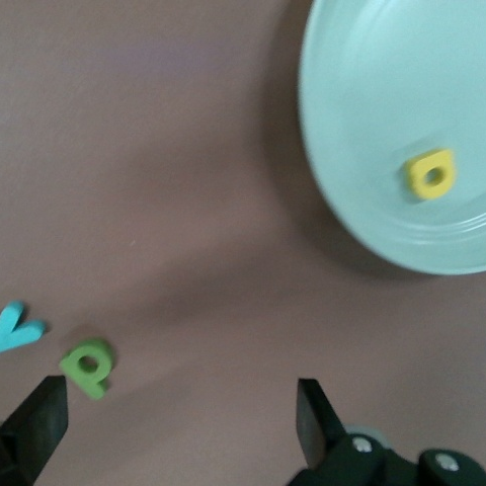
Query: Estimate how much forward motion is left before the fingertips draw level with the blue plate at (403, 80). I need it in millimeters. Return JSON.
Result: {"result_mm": 53}
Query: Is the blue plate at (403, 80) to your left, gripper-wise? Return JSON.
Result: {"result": false}
